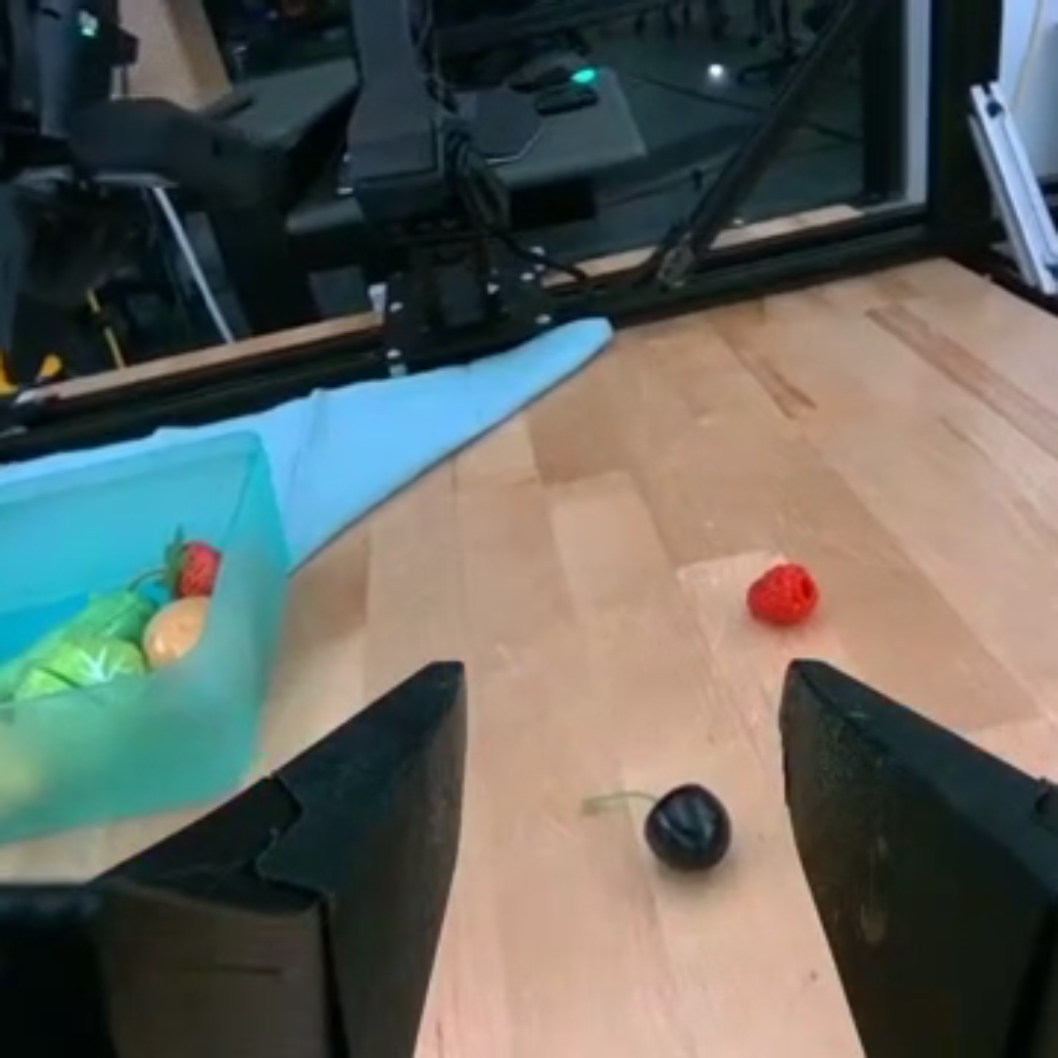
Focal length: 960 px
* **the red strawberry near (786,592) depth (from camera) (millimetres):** 365
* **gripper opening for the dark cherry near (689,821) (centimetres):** 2.3
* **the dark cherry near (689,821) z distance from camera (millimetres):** 279
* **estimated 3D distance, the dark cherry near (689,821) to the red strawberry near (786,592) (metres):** 0.118
